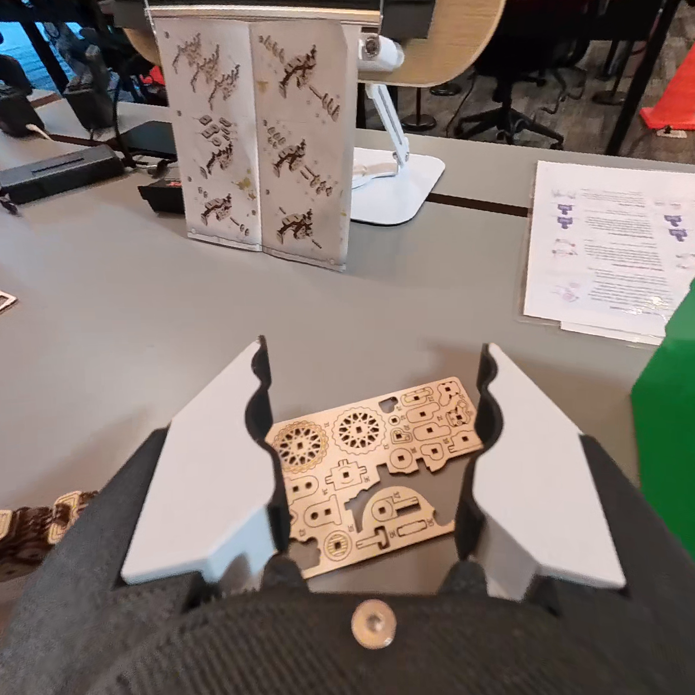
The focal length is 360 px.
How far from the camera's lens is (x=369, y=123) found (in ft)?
6.915

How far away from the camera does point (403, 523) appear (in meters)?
0.180

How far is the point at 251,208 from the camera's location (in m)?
0.351

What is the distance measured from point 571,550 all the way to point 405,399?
0.174 m

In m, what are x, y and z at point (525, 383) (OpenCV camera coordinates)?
(0.051, 0.011, 0.101)

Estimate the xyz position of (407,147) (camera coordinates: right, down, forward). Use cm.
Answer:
(6.9, -22.3, 42.3)

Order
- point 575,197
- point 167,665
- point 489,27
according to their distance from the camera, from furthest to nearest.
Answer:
point 575,197 → point 489,27 → point 167,665

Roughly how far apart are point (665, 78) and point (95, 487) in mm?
4400

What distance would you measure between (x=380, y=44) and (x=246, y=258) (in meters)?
0.196

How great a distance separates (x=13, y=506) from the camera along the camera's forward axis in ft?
0.704

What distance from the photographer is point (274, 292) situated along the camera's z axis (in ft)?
1.058

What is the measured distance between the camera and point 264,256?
36.1 cm

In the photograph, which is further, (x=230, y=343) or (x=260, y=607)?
(x=230, y=343)

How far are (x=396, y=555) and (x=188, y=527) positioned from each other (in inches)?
5.42

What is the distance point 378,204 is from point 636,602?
402 mm

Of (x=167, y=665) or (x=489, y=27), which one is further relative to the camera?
(x=489, y=27)

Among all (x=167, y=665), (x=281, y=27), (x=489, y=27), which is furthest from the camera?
(x=281, y=27)

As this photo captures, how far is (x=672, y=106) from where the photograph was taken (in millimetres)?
2192

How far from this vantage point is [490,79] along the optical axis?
309.9 centimetres

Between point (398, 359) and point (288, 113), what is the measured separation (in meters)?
0.207

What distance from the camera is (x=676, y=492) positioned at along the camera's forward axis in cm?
14.4

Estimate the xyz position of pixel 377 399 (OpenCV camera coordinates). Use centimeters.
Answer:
(2.0, 3.5, 23.4)
